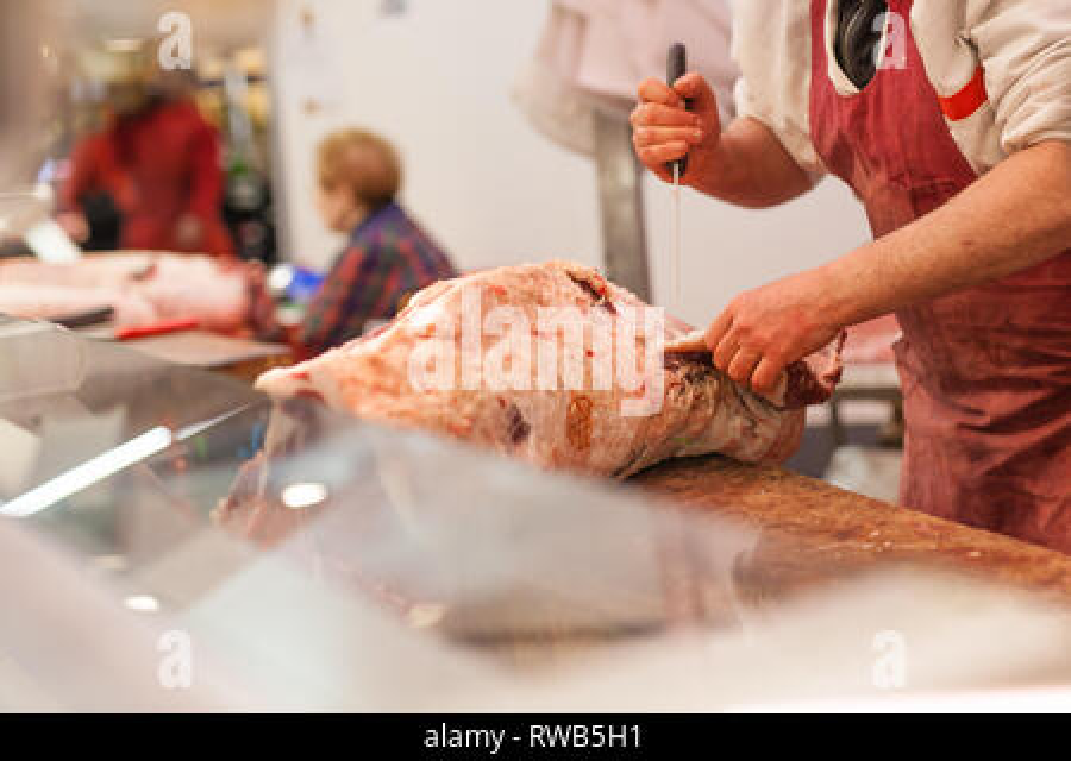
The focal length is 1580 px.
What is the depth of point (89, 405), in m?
1.524
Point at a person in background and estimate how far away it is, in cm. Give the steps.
Position in the image: (370, 243)
Endpoints: (360, 334), (370, 134)
Span in the image = sqrt((370 - 360)^2 + (334 - 134)^2) = 200 px
Physical span: about 39.4 cm
Depth = focal length * physical span / span in the image = 1580 * 39.4 / 200 = 311.3 cm
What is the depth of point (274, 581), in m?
1.254
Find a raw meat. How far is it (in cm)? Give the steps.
Position in the image: (553, 405)
Endpoints: (262, 376), (824, 395)
Span in the image = sqrt((824 - 262)^2 + (395 - 376)^2) = 562 px
Physical span: about 56.7 cm
Depth = focal length * physical span / span in the image = 1580 * 56.7 / 562 = 159.4 cm
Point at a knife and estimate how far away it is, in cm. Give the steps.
Position in the image: (677, 170)
Endpoints: (674, 300), (677, 43)
Span in the image = sqrt((677 - 674)^2 + (300 - 43)^2) = 257 px
Physical span: about 28.1 cm
Depth = focal length * physical span / span in the image = 1580 * 28.1 / 257 = 172.8 cm
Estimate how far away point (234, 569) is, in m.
1.272
